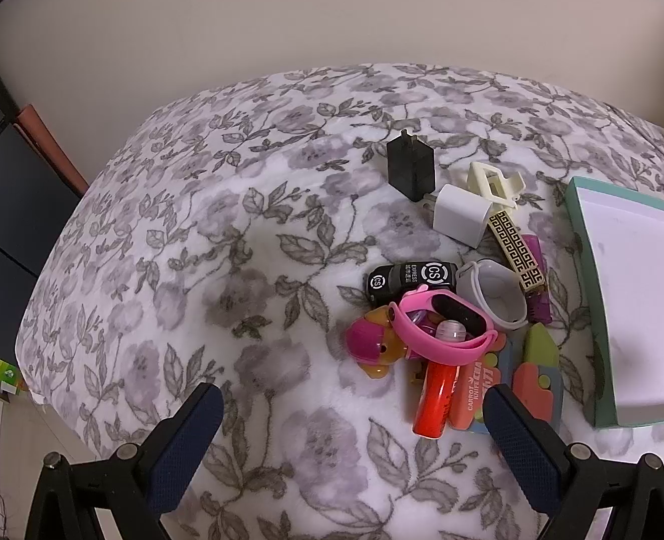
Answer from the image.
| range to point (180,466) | 6.8cm |
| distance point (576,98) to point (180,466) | 63.1cm |
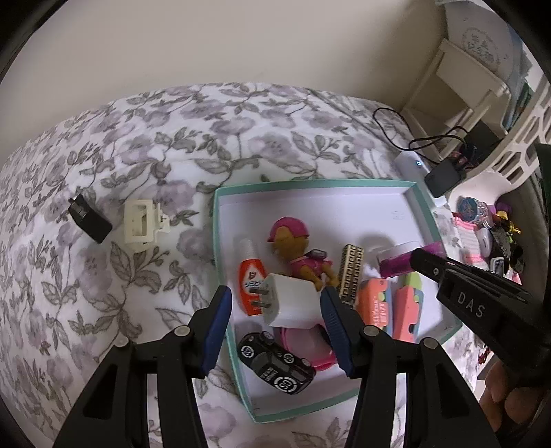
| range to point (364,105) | 39.2cm |
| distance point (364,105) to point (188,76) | 39.7cm |
